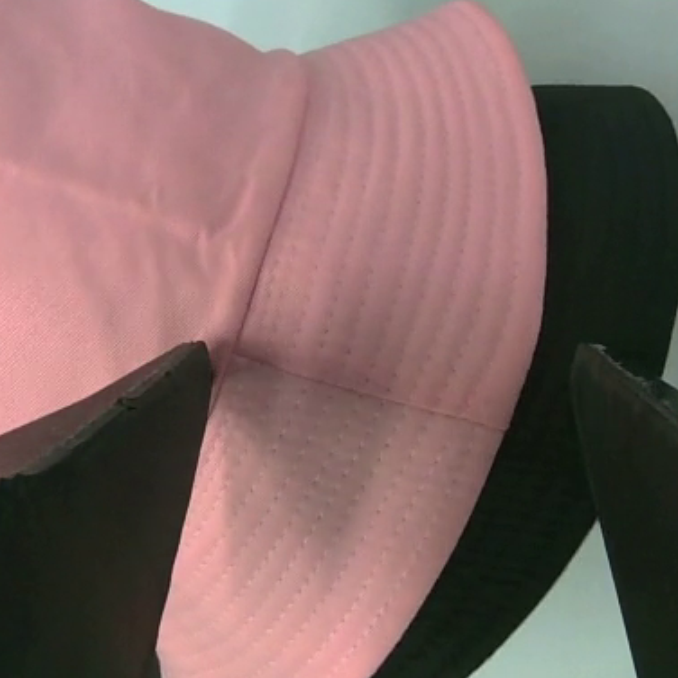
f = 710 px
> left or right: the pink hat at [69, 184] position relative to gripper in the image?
left
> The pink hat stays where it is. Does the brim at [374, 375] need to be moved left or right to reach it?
left
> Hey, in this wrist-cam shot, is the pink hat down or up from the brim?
up
